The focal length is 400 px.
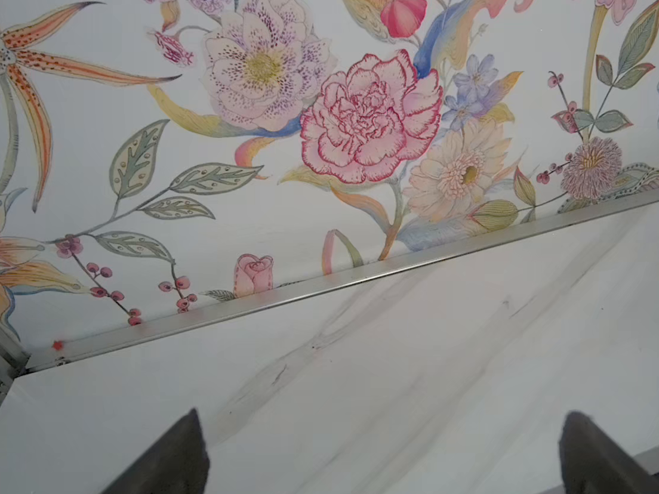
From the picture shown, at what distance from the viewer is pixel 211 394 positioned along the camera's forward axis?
41.0 centimetres

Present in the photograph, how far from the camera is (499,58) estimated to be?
1.289 ft

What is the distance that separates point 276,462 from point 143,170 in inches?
10.91

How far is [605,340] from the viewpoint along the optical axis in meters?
0.35

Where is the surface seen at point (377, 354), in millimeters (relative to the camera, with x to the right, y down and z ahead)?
(50, 96, 399)

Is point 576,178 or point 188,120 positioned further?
point 576,178

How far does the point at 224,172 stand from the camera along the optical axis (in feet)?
1.40

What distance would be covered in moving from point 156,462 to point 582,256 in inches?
18.56

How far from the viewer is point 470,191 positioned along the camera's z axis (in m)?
0.48

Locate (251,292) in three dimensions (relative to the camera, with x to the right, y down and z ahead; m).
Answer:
(-0.092, 0.049, 0.520)

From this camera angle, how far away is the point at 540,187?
0.49 meters

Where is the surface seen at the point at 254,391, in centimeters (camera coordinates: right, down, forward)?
(-6.6, 12.3, 40.2)

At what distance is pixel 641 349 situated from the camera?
339 millimetres

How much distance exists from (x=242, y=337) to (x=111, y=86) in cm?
25.3

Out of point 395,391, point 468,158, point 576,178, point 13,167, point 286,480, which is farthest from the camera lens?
point 576,178

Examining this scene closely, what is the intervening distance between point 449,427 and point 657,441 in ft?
0.52

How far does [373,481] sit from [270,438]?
3.75 inches

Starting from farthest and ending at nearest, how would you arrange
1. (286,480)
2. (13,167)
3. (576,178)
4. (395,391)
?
(576,178), (13,167), (395,391), (286,480)

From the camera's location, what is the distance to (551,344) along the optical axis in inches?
14.32

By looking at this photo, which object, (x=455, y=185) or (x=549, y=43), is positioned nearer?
(x=549, y=43)

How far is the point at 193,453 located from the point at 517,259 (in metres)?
0.43

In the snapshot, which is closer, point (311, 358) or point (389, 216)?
point (311, 358)

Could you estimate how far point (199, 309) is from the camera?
51.1 cm
